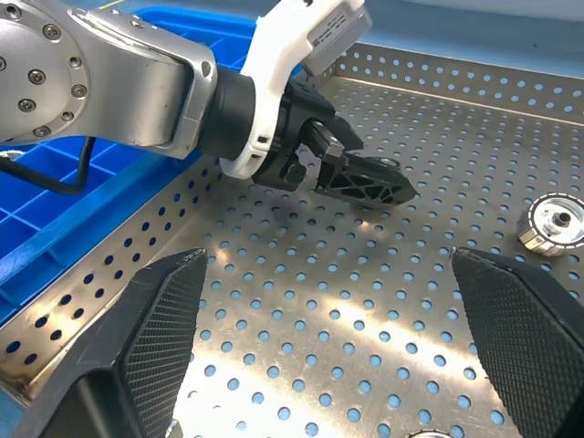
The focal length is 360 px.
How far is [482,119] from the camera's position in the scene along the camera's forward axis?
375 millimetres

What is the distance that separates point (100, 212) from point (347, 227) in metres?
0.17

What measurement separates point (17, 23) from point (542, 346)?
176 millimetres

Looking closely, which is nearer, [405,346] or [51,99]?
[51,99]

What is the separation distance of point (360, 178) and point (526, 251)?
0.439 feet

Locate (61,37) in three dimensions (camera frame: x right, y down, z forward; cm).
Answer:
(-8.3, -6.6, 13.5)

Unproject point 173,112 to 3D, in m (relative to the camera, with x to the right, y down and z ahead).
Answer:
(-0.054, -0.050, 0.178)

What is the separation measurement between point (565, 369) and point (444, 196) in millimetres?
257

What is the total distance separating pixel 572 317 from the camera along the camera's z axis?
63mm

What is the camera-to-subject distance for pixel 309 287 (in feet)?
0.80

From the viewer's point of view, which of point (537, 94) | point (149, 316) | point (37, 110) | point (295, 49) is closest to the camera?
point (149, 316)

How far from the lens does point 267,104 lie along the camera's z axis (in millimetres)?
195

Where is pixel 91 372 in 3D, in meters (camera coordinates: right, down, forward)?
(-0.030, 0.024, 0.056)

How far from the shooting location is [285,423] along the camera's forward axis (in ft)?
0.61

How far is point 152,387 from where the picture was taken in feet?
0.22

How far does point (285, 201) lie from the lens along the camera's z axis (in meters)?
0.30

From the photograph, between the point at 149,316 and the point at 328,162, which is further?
the point at 328,162

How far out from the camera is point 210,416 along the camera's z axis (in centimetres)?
19.1

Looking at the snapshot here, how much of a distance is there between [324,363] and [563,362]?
0.16m

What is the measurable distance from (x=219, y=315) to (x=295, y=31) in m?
0.17

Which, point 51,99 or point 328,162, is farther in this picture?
point 328,162

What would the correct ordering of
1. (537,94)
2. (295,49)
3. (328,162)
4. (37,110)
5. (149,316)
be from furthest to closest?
(537,94)
(328,162)
(295,49)
(37,110)
(149,316)

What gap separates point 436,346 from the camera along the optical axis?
0.699ft
